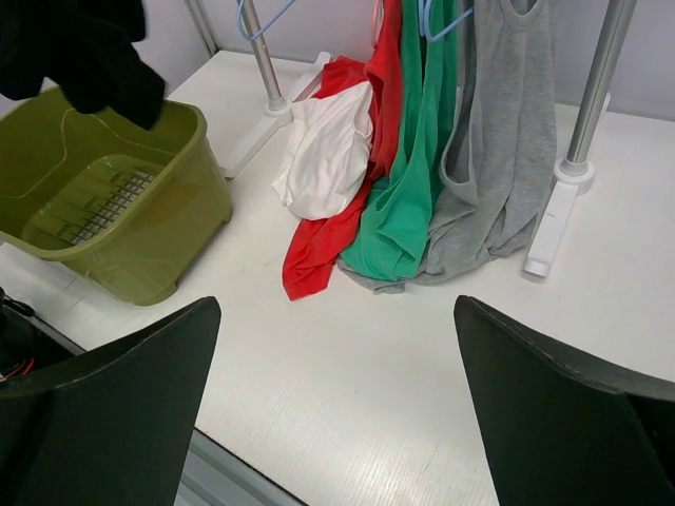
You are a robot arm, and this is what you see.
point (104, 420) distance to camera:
80 mm
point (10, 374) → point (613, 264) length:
795 mm
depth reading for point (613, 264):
511 mm
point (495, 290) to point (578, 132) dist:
229 mm
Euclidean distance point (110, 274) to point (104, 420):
484 mm
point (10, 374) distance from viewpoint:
541 mm
